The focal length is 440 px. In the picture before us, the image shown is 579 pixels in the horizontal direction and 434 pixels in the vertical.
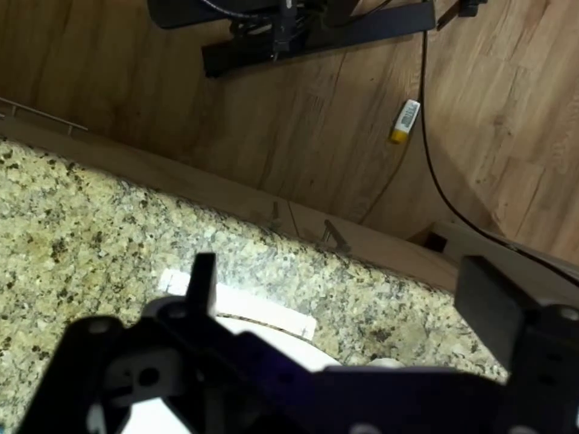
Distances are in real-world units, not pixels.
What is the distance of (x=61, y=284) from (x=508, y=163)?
4.090ft

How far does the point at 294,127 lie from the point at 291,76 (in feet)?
0.46

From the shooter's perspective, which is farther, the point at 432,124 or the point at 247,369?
the point at 432,124

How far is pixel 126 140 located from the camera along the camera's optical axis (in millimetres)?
1259

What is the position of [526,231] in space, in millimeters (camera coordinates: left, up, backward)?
(-695, -42, -1359)

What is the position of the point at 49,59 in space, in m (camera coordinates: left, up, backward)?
(0.677, 0.443, -1.202)

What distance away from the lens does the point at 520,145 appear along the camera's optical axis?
1.31 meters

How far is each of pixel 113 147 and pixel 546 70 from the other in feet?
3.88

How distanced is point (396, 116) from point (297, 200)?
0.37 metres

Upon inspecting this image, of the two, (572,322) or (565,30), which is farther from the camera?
(565,30)

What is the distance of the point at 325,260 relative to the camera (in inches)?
18.16

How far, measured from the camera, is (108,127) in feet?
4.09

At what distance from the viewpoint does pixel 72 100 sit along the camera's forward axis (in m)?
1.23

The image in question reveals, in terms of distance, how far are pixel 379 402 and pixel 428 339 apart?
41.9 cm

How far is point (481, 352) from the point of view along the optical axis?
47.5cm

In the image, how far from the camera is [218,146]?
1.28m

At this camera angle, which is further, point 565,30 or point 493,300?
point 565,30

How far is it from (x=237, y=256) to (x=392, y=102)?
0.97m

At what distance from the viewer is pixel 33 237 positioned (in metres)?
0.45

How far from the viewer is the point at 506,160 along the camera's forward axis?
132.1cm

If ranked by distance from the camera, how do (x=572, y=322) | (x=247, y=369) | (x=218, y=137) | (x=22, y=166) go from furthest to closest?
1. (x=218, y=137)
2. (x=22, y=166)
3. (x=572, y=322)
4. (x=247, y=369)

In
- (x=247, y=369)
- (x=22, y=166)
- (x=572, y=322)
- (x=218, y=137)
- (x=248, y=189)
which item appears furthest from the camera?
(x=218, y=137)

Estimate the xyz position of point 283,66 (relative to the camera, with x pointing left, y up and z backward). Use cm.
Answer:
(1.7, 42.6, -125.0)
